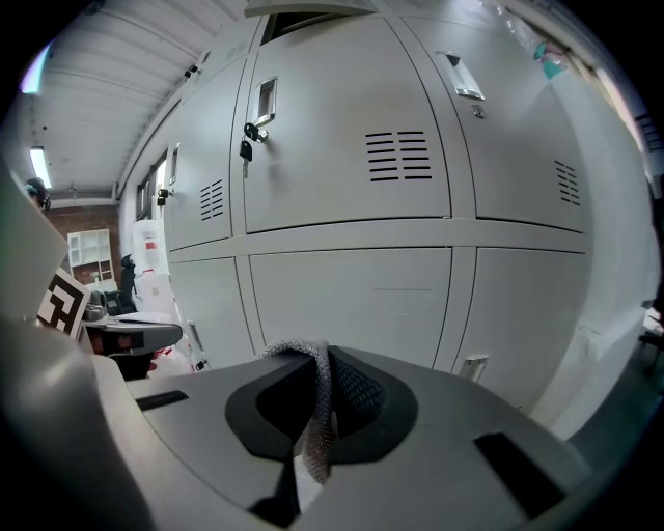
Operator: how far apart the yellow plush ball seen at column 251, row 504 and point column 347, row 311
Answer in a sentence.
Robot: I don't see a yellow plush ball.
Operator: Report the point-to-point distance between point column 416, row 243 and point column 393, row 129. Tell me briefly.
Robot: Close to 13.4 centimetres.
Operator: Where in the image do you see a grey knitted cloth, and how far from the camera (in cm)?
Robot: column 324, row 400, 8.2 centimetres
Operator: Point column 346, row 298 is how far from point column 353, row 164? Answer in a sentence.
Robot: The distance is about 15.6 centimetres.
